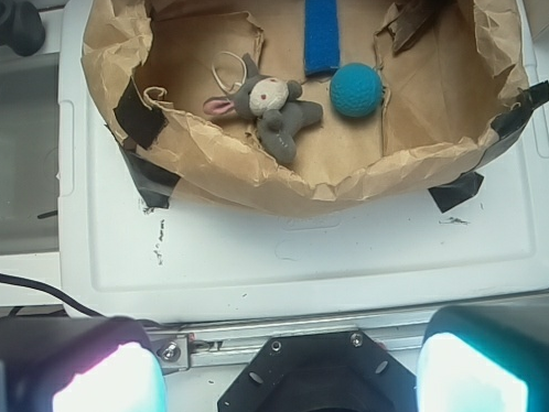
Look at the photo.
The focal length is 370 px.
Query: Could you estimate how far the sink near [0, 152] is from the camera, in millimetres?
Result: Approximately 374 millimetres.
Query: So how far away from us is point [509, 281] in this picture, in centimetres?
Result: About 28.0 centimetres.
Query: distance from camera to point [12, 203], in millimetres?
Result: Its depth is about 369 millimetres.
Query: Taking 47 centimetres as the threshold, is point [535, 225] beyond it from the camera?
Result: no
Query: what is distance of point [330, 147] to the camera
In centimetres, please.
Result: The camera is 29.7 centimetres from point [330, 147].
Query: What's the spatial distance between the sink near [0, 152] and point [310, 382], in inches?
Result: They're about 15.3 inches apart.
